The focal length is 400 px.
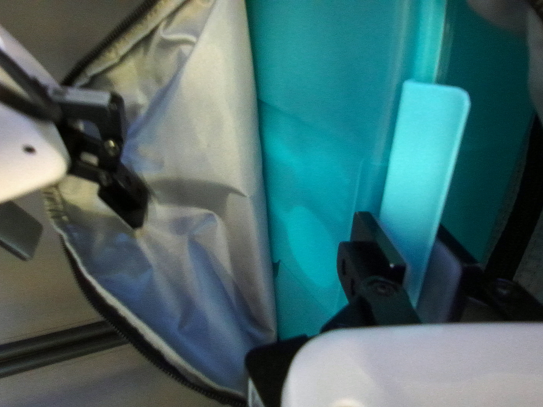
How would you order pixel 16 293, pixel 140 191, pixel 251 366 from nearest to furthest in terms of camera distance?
pixel 251 366 < pixel 140 191 < pixel 16 293

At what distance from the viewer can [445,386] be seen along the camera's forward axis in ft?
0.235

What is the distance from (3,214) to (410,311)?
26.7 cm

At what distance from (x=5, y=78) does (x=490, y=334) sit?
20.6 cm

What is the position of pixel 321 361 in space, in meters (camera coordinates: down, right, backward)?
(0.030, 0.009, -0.076)

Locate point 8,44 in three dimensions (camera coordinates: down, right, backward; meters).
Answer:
(-0.076, -0.125, -0.181)

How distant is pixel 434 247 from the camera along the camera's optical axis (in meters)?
0.139

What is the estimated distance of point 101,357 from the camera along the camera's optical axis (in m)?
0.591

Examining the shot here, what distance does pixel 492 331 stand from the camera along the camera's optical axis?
84mm

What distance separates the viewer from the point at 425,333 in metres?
0.082

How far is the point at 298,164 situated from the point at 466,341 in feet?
0.488

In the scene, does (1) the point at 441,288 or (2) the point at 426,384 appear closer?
(2) the point at 426,384

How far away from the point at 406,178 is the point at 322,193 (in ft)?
0.212

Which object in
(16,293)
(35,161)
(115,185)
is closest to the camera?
(35,161)

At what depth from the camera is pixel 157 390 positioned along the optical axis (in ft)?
2.017

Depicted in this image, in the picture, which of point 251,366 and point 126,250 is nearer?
point 251,366

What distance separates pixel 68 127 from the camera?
0.216 metres

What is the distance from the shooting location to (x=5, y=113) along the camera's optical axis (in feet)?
0.583

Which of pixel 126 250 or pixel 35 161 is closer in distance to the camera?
pixel 35 161

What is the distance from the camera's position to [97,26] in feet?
2.206

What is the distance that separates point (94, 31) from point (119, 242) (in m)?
0.543

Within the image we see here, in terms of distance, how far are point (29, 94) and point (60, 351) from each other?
1.693ft

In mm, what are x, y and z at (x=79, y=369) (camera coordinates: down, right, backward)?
(252, -290, -573)
